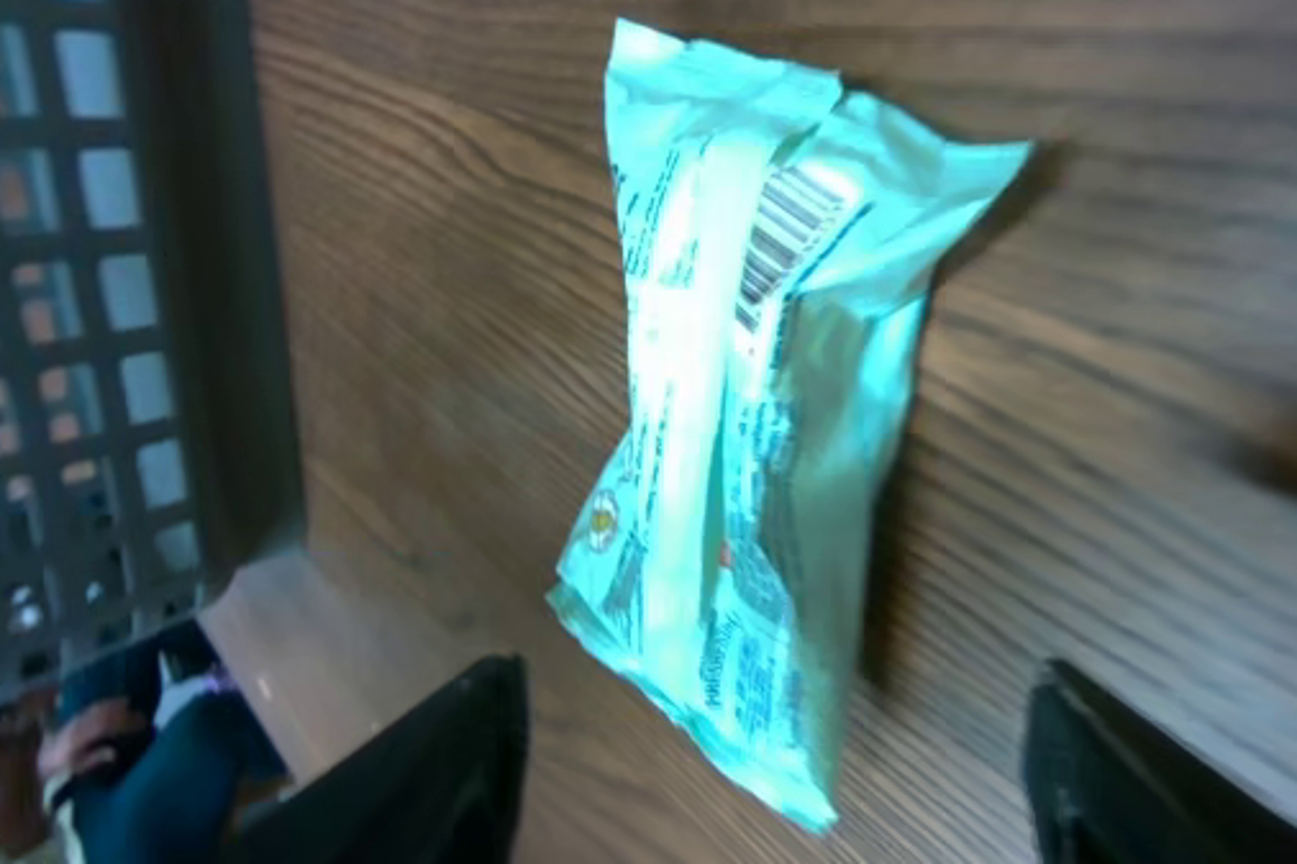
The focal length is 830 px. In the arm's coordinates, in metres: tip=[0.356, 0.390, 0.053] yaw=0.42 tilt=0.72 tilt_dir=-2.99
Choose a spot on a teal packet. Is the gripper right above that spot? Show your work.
Teal packet: at (801, 198)
Spot straight below the gripper: (1007, 538)
Gap right in the picture ≈ -0.023 m
Gap up in the picture ≈ 0.055 m
Picture right, in the arm's axes = (cos(yaw), sin(yaw)) = (cos(0.42), sin(0.42)) = (0.913, 0.408)
Picture up, in the arm's axes = (-sin(yaw), cos(yaw)) = (-0.408, 0.913)
Move = gap right * picture right + gap up * picture up = -0.023 * (0.913, 0.408) + 0.055 * (-0.408, 0.913) = (-0.043, 0.041) m
New position = tip + move = (0.356, 0.390) + (-0.043, 0.041) = (0.313, 0.431) m
Length of the move = sqrt((-0.043)^2 + 0.041^2) = 0.059 m
Lined up (within 0.02 m)? 0.059 >= 0.02, so no
